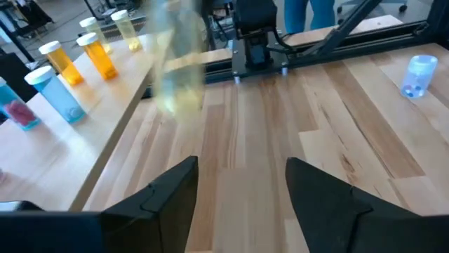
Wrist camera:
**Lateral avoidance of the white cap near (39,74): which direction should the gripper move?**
Right.

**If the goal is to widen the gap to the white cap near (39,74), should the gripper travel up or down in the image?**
Down.

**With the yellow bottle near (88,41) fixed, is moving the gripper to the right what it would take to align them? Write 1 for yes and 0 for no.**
0

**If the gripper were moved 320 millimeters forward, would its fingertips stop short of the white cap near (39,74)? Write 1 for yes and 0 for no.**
0

